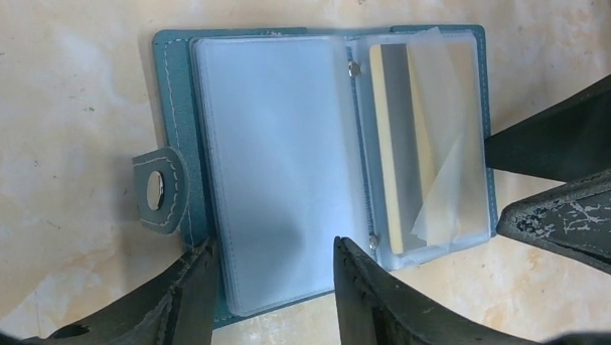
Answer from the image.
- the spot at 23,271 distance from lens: 4.9 inches
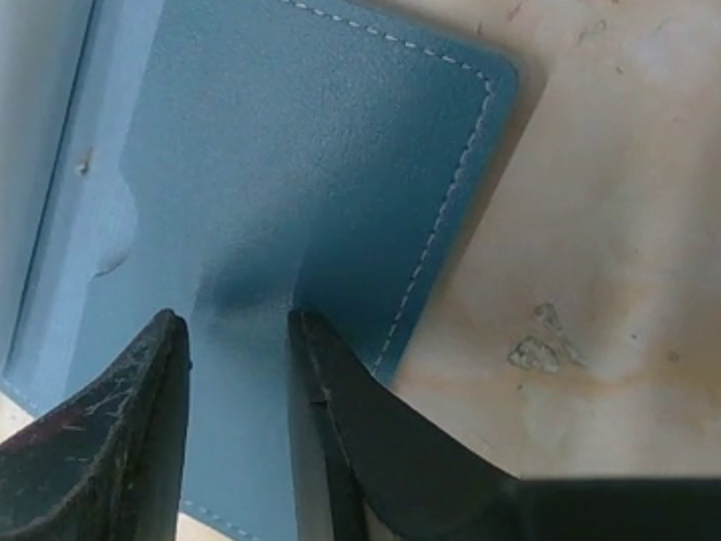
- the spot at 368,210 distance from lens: 5.7 inches
